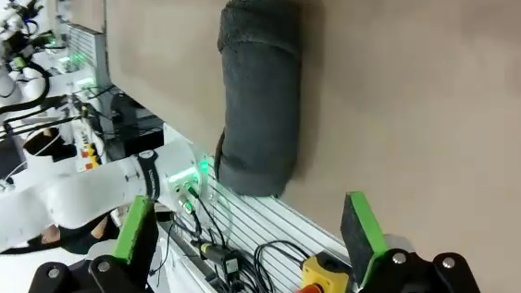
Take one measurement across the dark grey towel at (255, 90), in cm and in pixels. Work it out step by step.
Real size: about 6.9 cm
Endpoints: (226, 90), (299, 92)
Size in pixels = sqrt((299 - 226)^2 + (92 - 90)^2) = 73 px
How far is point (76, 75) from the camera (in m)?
1.745
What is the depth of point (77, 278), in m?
0.095
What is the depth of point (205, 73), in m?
0.480
